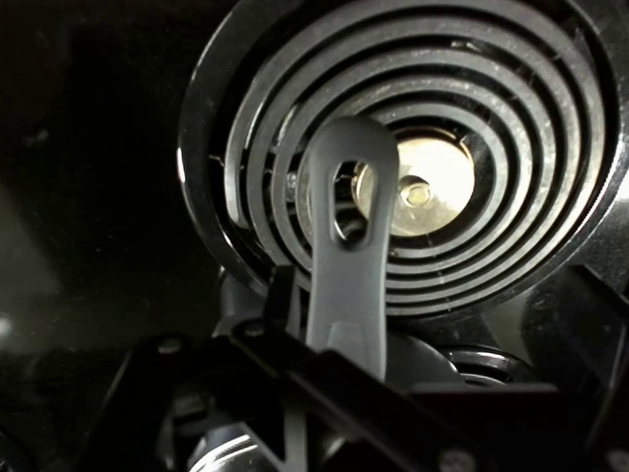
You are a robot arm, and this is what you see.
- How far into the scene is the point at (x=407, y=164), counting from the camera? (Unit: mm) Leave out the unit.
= 234
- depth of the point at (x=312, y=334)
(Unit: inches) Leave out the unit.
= 8
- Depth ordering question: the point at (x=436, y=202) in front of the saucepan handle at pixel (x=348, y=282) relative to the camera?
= nope
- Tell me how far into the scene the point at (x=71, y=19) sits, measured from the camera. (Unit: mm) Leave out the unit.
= 201
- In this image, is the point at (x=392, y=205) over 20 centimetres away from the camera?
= nope
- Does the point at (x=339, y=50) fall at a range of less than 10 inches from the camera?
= yep
